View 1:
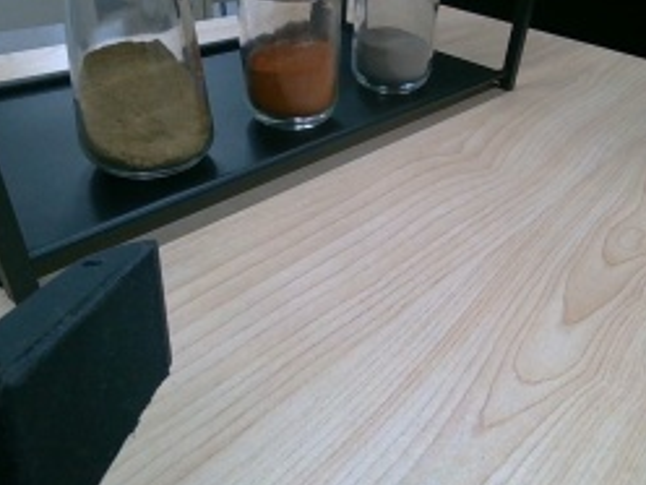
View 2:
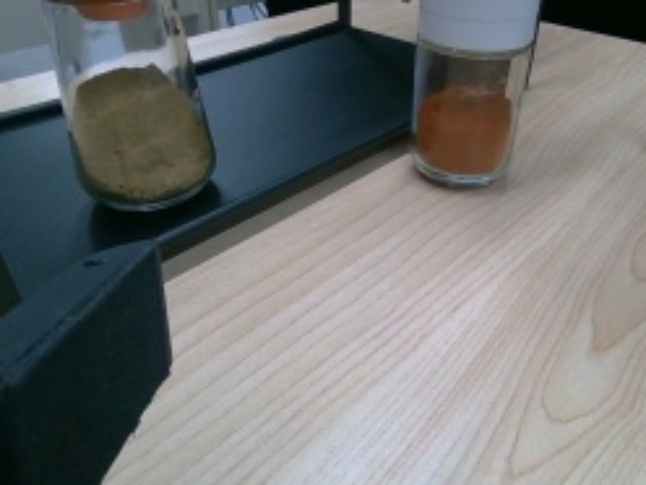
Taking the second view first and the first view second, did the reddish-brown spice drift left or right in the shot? Left.
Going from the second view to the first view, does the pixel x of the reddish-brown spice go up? No.
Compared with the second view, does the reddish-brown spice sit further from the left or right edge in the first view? Right.
